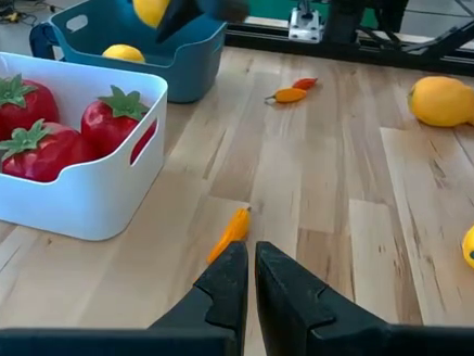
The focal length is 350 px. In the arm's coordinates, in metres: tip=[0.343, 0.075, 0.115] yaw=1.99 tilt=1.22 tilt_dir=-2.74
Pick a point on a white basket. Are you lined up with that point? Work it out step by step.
White basket: at (78, 206)
Where the gripper would land, going straight down: below the image
Offset right in the image: about -0.107 m
Offset up in the image: about 0.110 m
Image right, in the arm's axes = (cos(yaw), sin(yaw)) = (cos(1.99), sin(1.99)) = (-0.407, 0.913)
Image up, in the arm's axes = (-sin(yaw), cos(yaw)) = (-0.913, -0.407)
Move = offset right * image right + offset up * image up = -0.107 * (-0.407, 0.913) + 0.110 * (-0.913, -0.407) = (-0.057, -0.142) m
Goal = tip + move = (0.343, 0.075) + (-0.057, -0.142) = (0.286, -0.067) m
Distance to move = sqrt((-0.057)^2 + (-0.142)^2) = 0.153 m
Lined up (within 0.02 m)? 0.153 >= 0.02, so no
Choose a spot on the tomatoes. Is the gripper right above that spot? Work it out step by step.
Tomatoes: at (14, 119)
Where the gripper would land, going straight down: below the image
Offset right in the image: about -0.186 m
Offset up in the image: about 0.201 m
Image right, in the arm's axes = (cos(yaw), sin(yaw)) = (cos(1.99), sin(1.99)) = (-0.407, 0.913)
Image up, in the arm's axes = (-sin(yaw), cos(yaw)) = (-0.913, -0.407)
Move = offset right * image right + offset up * image up = -0.186 * (-0.407, 0.913) + 0.201 * (-0.913, -0.407) = (-0.108, -0.252) m
Goal = tip + move = (0.343, 0.075) + (-0.108, -0.252) = (0.235, -0.177) m
Distance to move = sqrt((-0.108)^2 + (-0.252)^2) = 0.274 m
Lined up (within 0.02 m)? 0.274 >= 0.02, so no
